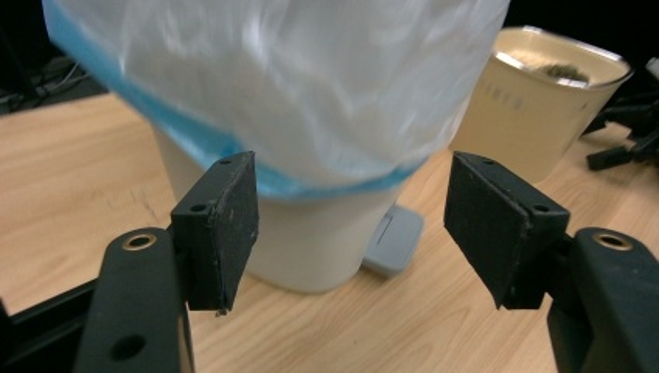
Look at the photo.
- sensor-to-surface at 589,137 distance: 503 millimetres
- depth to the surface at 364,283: 279 millimetres
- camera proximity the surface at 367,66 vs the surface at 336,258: the surface at 367,66
